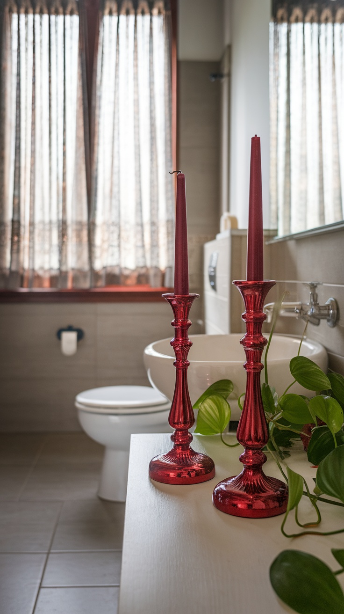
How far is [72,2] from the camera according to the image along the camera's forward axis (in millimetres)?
2959

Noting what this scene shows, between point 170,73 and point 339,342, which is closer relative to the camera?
point 339,342

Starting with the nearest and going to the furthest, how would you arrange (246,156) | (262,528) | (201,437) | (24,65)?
(262,528) → (201,437) → (246,156) → (24,65)

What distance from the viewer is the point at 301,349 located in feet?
3.99

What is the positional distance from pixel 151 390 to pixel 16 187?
1.43m

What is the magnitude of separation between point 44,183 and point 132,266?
2.20 ft

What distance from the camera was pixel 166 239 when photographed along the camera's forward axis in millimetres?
3029

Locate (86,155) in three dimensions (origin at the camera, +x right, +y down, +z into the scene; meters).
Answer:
(-0.48, -0.85, 2.99)

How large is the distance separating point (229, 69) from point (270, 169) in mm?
1090

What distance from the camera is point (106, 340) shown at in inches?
120

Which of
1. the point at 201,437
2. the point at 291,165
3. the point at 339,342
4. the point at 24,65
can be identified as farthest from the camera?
the point at 24,65

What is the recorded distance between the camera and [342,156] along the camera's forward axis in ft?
4.18

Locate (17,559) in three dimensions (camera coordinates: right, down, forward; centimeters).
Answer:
(-49, 80, 170)

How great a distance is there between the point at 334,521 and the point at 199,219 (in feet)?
8.67

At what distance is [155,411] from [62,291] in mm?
1166

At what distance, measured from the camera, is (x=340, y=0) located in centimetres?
122

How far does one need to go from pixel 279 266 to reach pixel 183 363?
1.09 meters

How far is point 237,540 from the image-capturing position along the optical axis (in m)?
0.54

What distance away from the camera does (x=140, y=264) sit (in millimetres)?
3059

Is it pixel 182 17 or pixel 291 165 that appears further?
pixel 182 17

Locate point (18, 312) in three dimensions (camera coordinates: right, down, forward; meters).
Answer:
(-0.86, 0.03, 3.02)

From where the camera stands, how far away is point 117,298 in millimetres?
3037

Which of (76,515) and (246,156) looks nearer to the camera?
(76,515)
